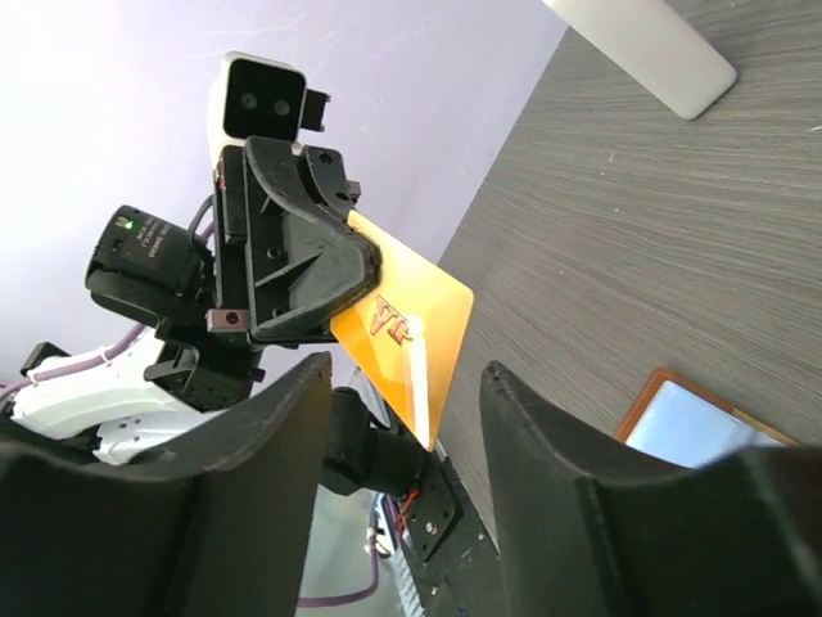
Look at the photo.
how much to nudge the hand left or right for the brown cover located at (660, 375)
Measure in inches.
6.4 to the right
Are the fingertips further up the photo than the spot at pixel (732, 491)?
Yes.
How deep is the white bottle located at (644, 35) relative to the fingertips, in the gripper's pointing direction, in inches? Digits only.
11.5
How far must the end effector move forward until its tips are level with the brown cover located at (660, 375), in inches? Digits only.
3.7
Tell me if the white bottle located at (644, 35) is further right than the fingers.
Yes.
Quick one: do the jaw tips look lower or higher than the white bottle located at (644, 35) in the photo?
Lower.
